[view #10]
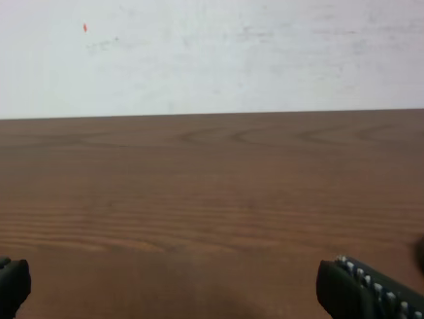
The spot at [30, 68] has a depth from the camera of 55.9 cm.
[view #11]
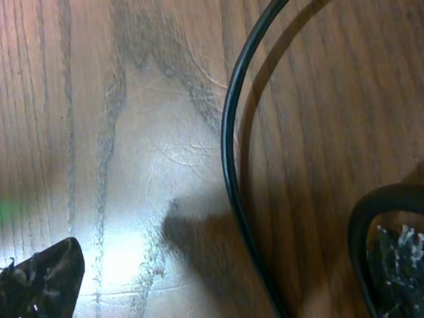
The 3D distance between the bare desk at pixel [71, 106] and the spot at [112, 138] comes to 3.0 cm.
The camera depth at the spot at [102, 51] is 13.6 cm.
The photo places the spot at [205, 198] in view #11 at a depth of 11.6 cm.
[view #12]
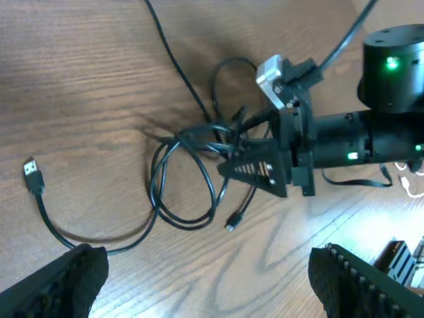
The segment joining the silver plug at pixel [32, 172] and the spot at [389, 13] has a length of 93.3 cm.
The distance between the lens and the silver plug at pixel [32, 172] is 27.2 cm.
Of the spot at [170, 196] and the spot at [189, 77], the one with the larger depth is the spot at [189, 77].
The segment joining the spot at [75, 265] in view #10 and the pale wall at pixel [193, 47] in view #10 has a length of 41.0 cm.
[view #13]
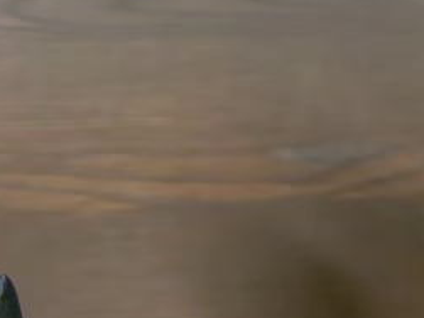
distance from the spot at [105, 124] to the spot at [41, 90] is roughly 7.3 cm
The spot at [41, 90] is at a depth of 49.4 cm.
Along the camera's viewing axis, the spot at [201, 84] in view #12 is 42.8 cm out.
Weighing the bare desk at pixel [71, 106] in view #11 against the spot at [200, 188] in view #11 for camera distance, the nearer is the spot at [200, 188] in view #11.
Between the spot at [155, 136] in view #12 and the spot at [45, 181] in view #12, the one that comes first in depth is the spot at [45, 181] in view #12.
